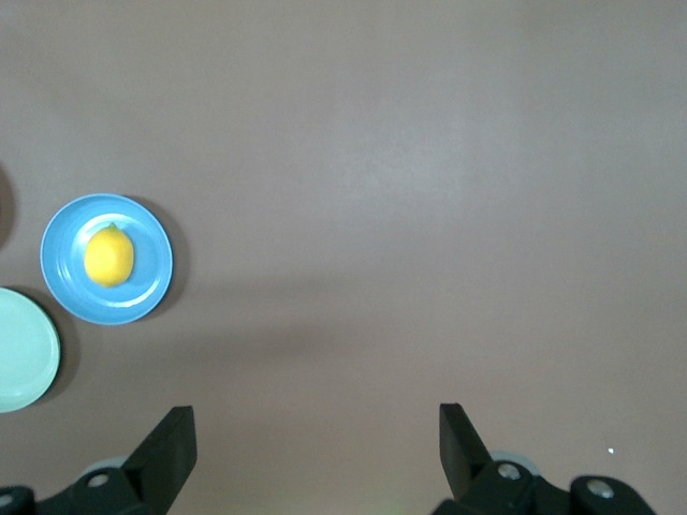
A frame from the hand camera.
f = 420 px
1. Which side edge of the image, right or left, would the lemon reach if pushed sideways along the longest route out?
right
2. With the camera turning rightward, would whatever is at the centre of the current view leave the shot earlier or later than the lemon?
later
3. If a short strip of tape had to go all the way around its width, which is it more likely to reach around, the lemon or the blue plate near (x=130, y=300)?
the lemon
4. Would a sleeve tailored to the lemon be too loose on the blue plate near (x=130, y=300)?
no
